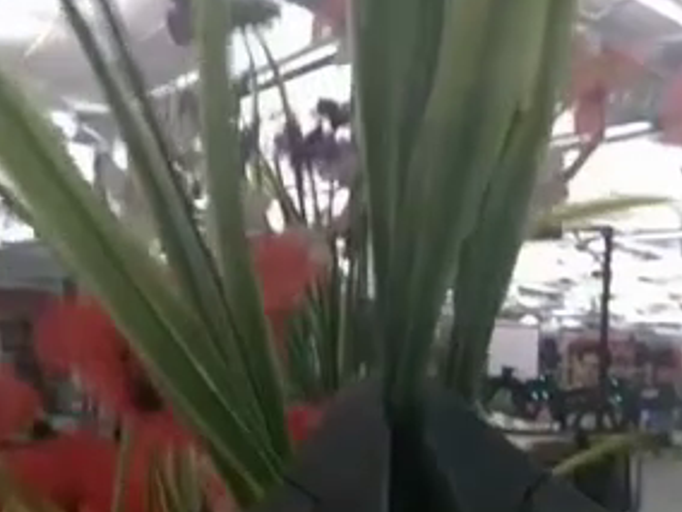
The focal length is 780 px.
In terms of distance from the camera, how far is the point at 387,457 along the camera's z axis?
0.077m

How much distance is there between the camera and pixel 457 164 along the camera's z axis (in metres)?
0.108

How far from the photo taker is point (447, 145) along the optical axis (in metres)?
0.108

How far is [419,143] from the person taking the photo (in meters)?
0.108

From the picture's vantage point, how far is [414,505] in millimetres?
86
